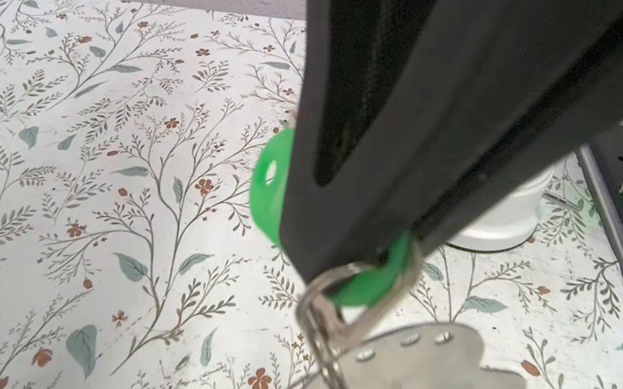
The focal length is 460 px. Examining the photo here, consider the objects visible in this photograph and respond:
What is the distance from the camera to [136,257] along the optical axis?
0.338m

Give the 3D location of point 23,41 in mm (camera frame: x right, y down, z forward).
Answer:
(-352, -175, 524)

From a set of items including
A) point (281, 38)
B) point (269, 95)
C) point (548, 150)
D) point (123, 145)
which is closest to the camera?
point (548, 150)

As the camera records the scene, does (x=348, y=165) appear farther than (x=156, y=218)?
No

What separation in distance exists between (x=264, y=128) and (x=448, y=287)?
214 mm

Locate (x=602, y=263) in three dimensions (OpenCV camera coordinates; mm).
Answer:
(213, 46, 368)

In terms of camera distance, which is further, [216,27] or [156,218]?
[216,27]

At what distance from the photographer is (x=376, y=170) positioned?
0.217 feet

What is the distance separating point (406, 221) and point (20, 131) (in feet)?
1.511

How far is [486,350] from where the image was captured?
31.4 centimetres

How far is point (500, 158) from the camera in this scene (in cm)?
6.6

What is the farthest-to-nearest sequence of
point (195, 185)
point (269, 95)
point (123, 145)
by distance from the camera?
1. point (269, 95)
2. point (123, 145)
3. point (195, 185)

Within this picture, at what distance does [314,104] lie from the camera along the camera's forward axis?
0.081 meters

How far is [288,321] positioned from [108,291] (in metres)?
0.127

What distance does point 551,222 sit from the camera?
1.280 feet

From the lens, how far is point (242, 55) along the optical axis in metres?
0.530

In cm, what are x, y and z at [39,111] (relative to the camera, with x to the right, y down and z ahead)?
(-27.6, -8.0, 44.1)

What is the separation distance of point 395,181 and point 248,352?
25.9cm

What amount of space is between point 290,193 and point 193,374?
0.777 feet

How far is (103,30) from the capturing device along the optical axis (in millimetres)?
549

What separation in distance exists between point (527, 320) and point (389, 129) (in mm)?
309

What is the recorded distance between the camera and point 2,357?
0.281 metres

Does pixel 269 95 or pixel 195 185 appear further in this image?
pixel 269 95
